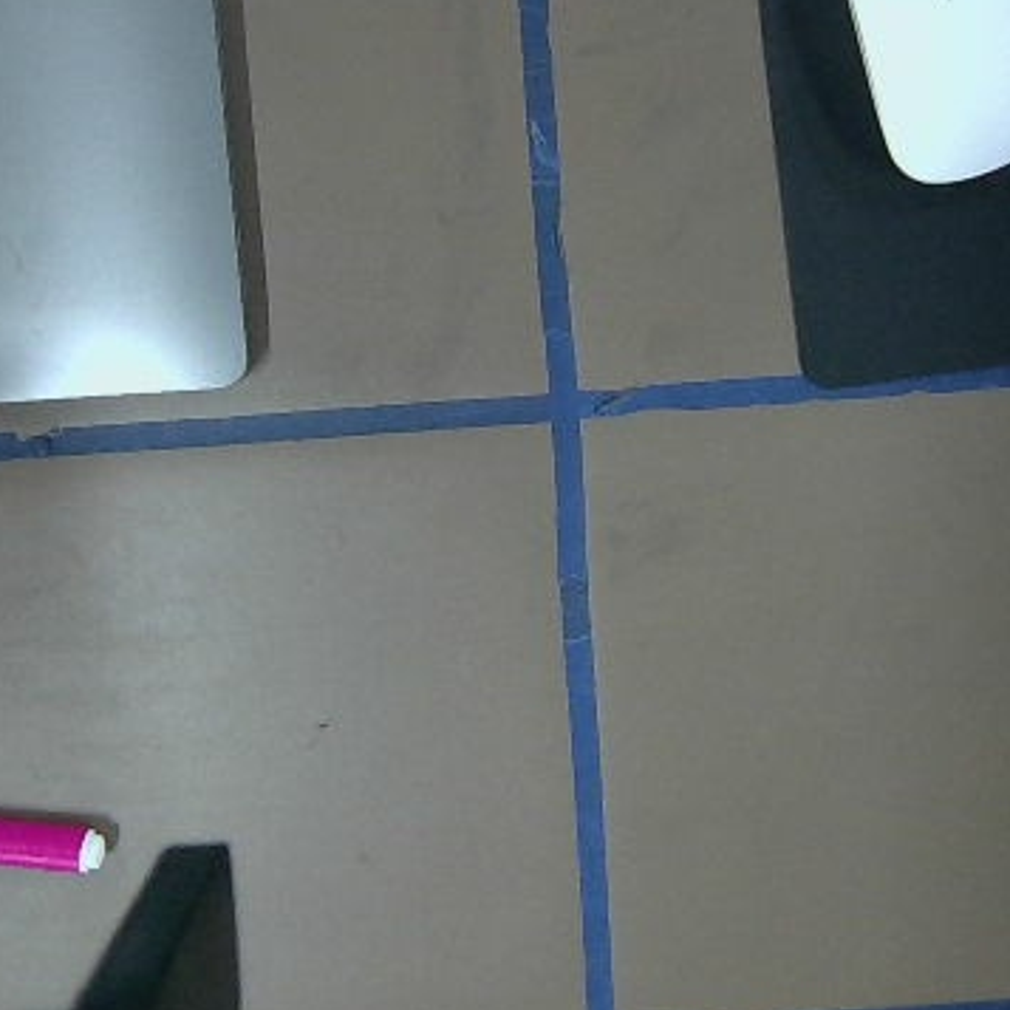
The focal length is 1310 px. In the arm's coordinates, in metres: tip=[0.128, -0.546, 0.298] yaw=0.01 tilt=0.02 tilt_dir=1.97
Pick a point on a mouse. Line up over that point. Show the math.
Mouse: at (940, 1)
Where the gripper would land: (573, 493)
Gap right in the image ≈ 0.118 m
Gap up in the image ≈ 0.160 m
Image right, in the arm's axes = (cos(yaw), sin(yaw)) = (cos(0.01), sin(0.01)) = (1.000, 0.010)
Image up, in the arm's axes = (-sin(yaw), cos(yaw)) = (-0.010, 1.000)
Move = gap right * image right + gap up * image up = 0.118 * (1.000, 0.010) + 0.160 * (-0.010, 1.000) = (0.116, 0.161) m
Goal = tip + move = (0.128, -0.546) + (0.116, 0.161) = (0.244, -0.385) m
Length of the move = sqrt(0.116^2 + 0.161^2) = 0.198 m
Lined up to begin with (within 0.02 m)? 0.198 >= 0.02, so no
